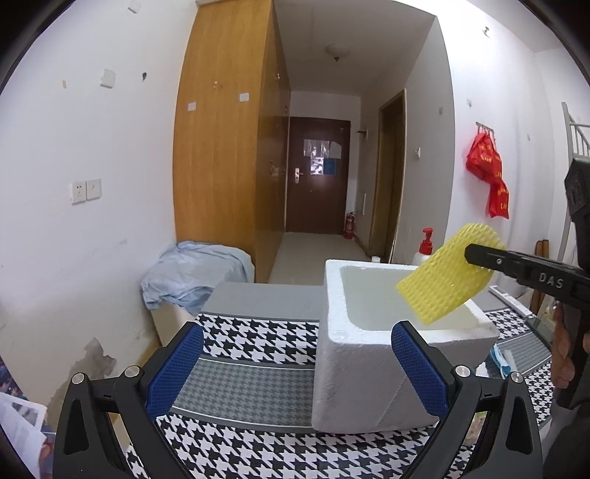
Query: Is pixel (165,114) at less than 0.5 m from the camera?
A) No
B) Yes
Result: A) No
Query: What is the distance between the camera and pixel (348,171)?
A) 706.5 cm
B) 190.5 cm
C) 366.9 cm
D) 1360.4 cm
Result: C) 366.9 cm
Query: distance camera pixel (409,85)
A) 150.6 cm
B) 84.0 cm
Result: A) 150.6 cm
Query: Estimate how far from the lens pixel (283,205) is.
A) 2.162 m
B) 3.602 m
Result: B) 3.602 m
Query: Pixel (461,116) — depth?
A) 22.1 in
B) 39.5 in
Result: B) 39.5 in
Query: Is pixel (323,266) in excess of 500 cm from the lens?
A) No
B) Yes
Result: A) No
